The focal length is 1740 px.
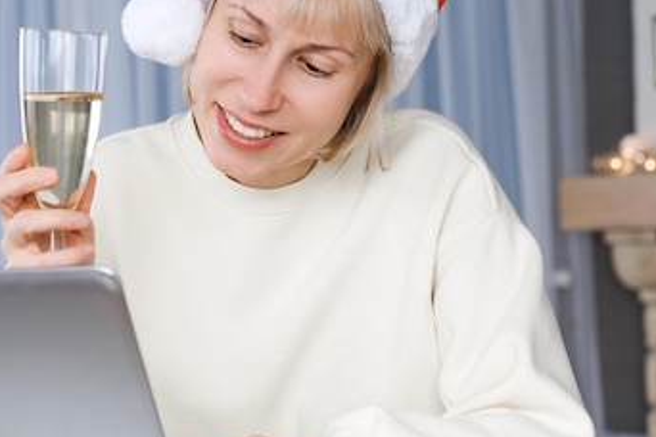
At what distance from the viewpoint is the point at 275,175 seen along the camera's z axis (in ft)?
5.51

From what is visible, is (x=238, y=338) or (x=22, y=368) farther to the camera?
(x=238, y=338)

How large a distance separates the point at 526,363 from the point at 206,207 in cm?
38

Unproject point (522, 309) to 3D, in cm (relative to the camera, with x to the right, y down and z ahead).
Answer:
(17, 8, 152)

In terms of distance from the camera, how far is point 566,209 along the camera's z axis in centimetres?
482

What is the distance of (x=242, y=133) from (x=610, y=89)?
3.78 metres

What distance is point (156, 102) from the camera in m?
5.22

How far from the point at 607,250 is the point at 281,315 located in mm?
3649

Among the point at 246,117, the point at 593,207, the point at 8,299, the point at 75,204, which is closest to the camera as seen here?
the point at 8,299

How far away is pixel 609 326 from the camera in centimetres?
523

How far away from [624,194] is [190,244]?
318 cm

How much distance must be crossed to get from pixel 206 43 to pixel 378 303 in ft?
0.98

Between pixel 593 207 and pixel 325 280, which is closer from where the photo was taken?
pixel 325 280

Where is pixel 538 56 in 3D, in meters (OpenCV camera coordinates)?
(0.62, -0.48, 5.13)

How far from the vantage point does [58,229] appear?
51.0 inches

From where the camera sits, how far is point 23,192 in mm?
1286

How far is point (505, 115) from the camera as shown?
5.20 meters

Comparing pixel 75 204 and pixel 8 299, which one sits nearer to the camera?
pixel 8 299

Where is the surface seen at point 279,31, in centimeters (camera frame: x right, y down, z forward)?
(-4, -16, 153)

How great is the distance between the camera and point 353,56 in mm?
1588

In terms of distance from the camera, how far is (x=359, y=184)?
170 cm

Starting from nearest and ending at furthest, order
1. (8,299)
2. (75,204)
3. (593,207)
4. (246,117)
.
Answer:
1. (8,299)
2. (75,204)
3. (246,117)
4. (593,207)

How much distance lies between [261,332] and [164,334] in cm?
9
